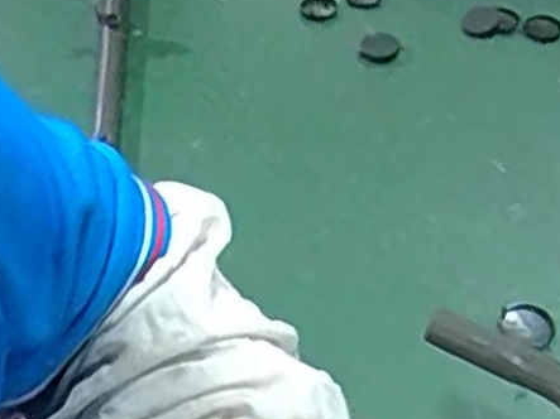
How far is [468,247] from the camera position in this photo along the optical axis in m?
0.654

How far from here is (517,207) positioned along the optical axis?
0.677 m

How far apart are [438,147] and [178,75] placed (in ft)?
0.778

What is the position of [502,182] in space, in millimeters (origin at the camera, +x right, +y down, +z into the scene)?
(170, -21, 693)

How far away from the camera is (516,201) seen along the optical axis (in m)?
0.680

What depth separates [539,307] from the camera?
61.2 cm

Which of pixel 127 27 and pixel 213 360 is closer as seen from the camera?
pixel 213 360

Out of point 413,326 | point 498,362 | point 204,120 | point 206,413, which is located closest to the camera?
point 206,413

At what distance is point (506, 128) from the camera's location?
0.738 metres

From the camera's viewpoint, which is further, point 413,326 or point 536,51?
point 536,51

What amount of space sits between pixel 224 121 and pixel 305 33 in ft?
0.462

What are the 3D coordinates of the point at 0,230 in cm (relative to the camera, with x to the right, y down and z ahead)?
(-8.2, 0.6, 28.2)

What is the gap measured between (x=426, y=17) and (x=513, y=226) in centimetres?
26.9

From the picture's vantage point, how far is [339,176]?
2.315 feet

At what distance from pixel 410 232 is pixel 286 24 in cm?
27.9

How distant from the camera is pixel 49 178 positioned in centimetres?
30.7

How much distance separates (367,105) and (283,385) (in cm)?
46.2

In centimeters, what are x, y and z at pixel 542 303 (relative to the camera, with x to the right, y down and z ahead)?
(17.8, 6.4, 61.5)

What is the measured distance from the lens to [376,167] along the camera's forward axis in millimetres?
712

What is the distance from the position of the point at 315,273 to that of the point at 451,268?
9.5 cm

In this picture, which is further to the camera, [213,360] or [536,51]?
[536,51]

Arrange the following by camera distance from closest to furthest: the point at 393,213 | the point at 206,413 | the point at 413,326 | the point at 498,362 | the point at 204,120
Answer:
the point at 206,413 → the point at 498,362 → the point at 413,326 → the point at 393,213 → the point at 204,120

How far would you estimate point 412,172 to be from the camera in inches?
27.78
